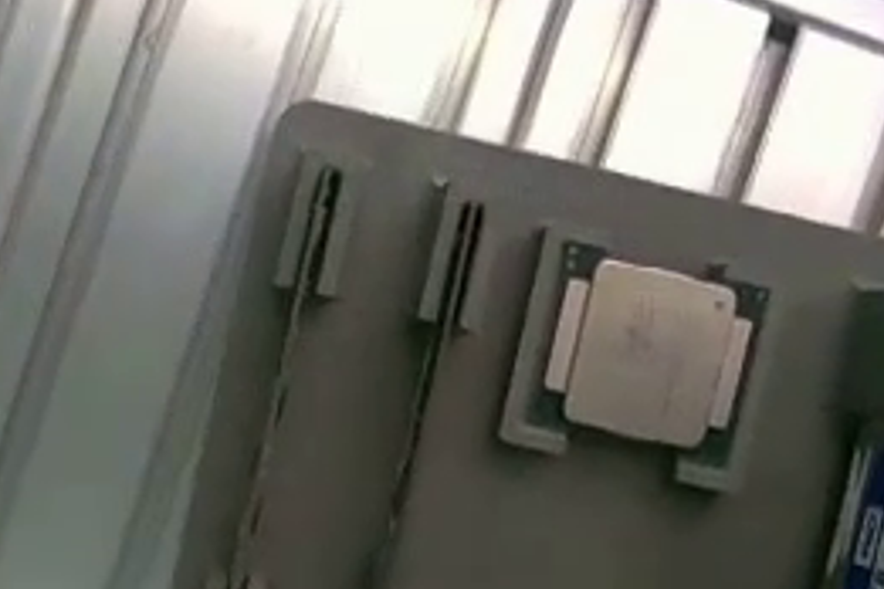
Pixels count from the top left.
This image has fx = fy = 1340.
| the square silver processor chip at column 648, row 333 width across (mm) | 45 |
